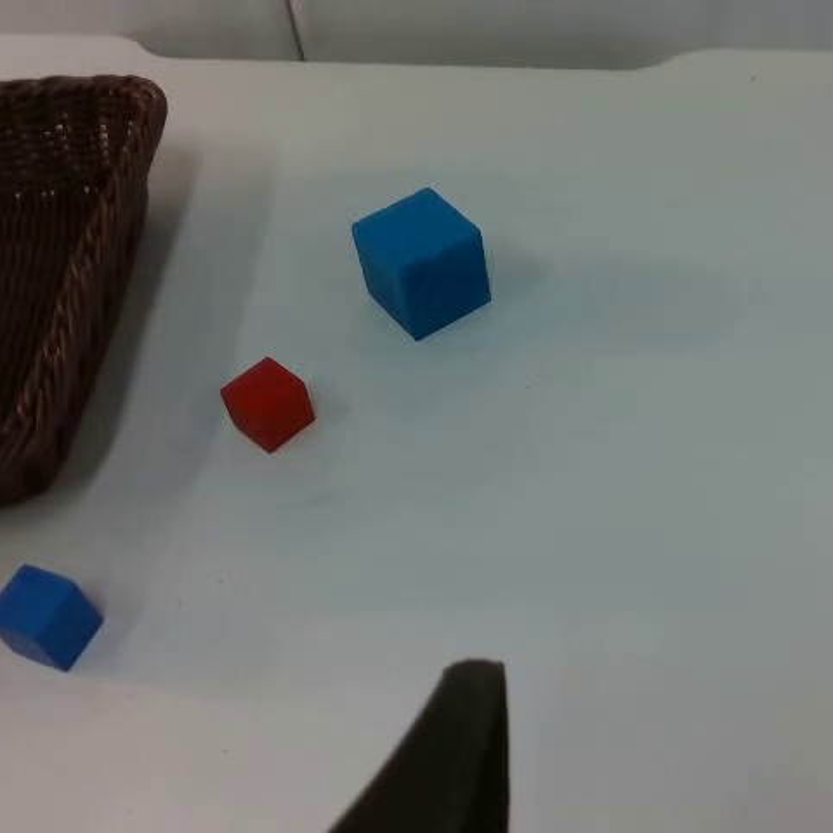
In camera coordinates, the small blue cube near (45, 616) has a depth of 42.8cm.
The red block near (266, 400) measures 3.6cm across.
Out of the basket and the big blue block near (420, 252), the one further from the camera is the basket.
